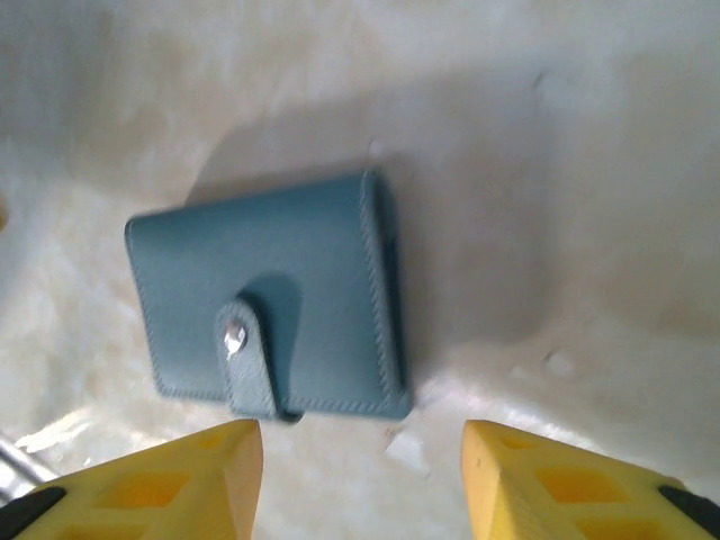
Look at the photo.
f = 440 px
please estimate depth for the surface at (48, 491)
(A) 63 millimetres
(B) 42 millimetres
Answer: A
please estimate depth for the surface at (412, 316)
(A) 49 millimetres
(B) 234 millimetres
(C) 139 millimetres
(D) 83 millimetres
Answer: C
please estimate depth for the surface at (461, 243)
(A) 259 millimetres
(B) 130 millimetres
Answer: B
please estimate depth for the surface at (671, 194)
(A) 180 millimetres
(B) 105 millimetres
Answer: B
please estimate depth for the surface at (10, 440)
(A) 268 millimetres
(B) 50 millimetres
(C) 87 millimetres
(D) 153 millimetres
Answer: A
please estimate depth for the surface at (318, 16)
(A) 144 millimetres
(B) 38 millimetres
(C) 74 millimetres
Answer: A
